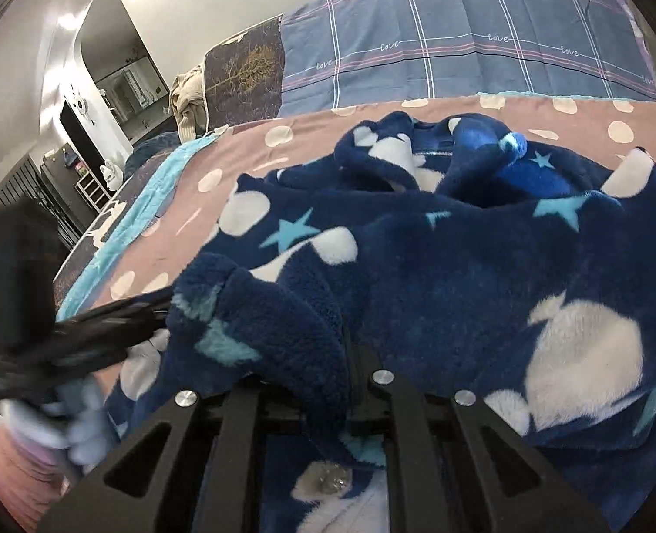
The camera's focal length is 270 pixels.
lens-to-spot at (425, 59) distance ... 0.565 m
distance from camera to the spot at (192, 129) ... 1.044 m
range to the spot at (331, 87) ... 0.734 m
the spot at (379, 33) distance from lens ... 0.601 m
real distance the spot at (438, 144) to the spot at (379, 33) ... 0.711 m
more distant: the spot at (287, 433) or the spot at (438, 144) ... the spot at (438, 144)
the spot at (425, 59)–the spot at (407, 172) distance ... 0.677 m
